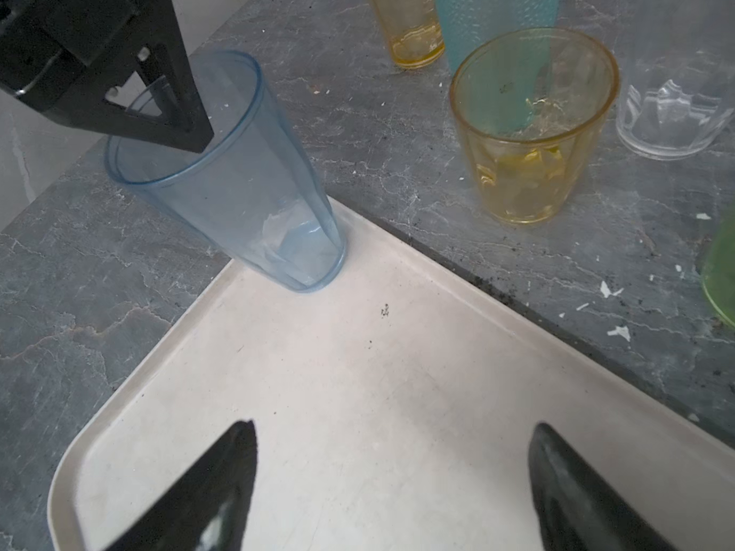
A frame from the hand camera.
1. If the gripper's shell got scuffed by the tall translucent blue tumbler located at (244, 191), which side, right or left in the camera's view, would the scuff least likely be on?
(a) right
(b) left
a
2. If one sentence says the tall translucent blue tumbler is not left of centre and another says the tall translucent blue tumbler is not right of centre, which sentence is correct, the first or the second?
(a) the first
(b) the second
b
